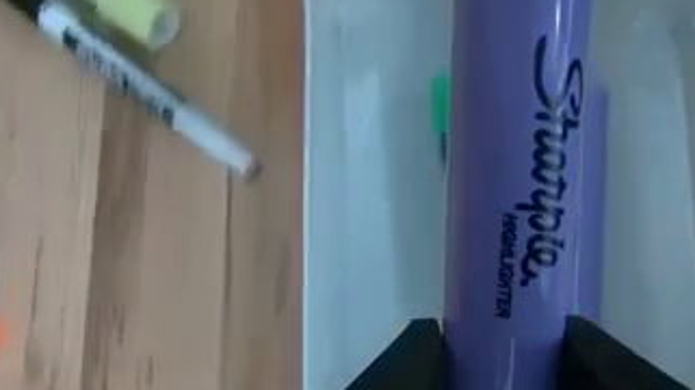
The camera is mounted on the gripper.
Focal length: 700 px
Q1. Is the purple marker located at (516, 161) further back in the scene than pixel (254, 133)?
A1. No.

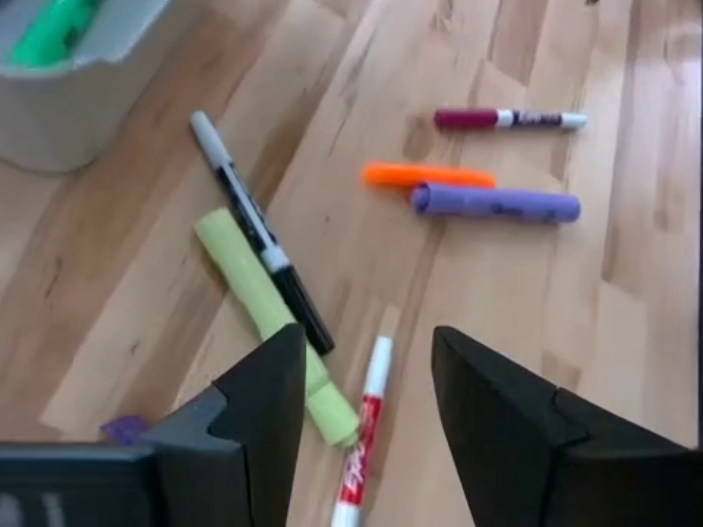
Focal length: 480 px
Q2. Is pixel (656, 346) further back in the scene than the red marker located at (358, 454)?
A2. Yes.

